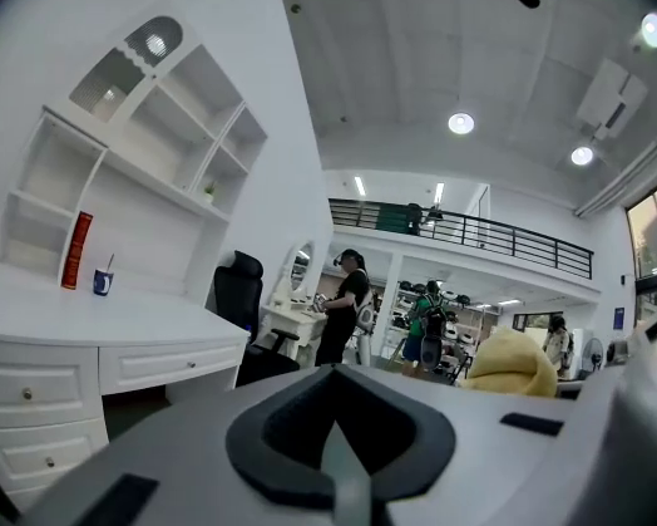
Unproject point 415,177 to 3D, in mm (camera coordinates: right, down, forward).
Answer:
(2406, -2378, 4730)

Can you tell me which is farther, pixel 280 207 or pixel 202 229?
pixel 280 207

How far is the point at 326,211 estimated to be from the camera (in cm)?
267.2

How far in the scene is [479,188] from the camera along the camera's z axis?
400.5 centimetres

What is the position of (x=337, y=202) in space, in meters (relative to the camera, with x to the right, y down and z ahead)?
(0.257, -1.652, 5.045)

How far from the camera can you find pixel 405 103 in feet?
10.70

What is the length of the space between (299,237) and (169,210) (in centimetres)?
136.0

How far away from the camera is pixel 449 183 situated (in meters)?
4.36

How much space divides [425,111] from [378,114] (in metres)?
1.10

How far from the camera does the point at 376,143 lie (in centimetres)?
441.7

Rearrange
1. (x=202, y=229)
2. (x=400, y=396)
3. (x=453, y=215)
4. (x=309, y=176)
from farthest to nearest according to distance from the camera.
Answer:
(x=453, y=215) → (x=309, y=176) → (x=202, y=229) → (x=400, y=396)

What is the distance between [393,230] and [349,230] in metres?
1.06

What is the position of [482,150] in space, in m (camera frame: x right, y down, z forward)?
(3.669, -2.737, 3.406)

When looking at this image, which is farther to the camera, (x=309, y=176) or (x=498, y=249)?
(x=498, y=249)

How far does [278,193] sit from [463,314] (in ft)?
13.46

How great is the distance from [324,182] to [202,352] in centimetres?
235.8

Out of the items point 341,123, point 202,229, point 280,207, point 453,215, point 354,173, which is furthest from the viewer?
point 354,173

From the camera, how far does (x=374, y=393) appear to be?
71 millimetres

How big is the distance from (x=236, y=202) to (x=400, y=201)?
4.75 meters

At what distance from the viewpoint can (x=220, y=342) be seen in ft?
2.08

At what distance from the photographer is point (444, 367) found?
304.0 cm

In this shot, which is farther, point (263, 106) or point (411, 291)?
point (411, 291)

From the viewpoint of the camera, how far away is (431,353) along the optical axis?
2400 mm
